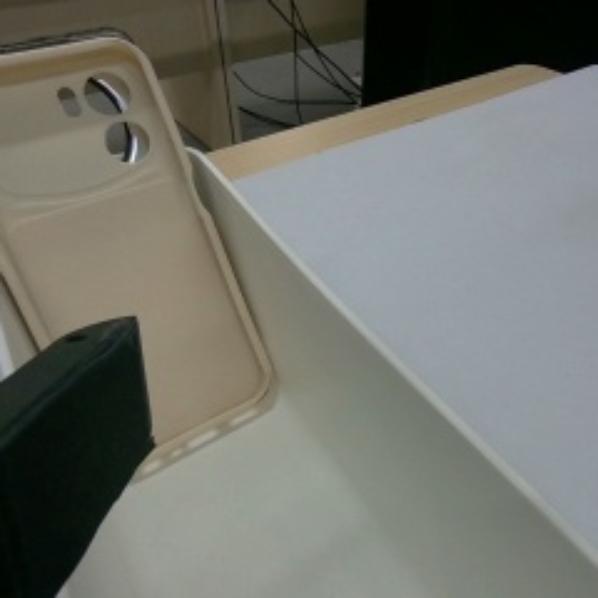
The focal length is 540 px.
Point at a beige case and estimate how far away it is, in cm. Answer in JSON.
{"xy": [51, 115], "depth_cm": 21.6}
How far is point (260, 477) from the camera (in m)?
0.228
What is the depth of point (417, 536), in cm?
18.5
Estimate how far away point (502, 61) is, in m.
1.387
